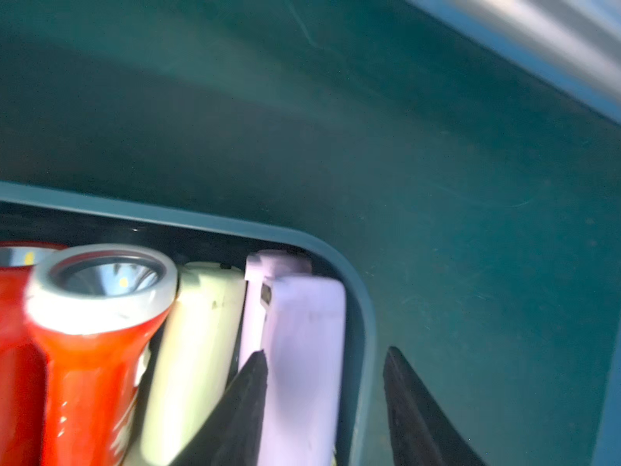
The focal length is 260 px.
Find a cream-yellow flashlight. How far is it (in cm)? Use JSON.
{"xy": [196, 343], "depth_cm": 13.5}
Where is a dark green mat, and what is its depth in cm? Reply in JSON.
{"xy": [469, 202], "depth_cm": 21.5}
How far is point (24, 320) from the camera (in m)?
0.106
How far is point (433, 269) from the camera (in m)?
0.209
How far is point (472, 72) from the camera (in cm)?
21.1
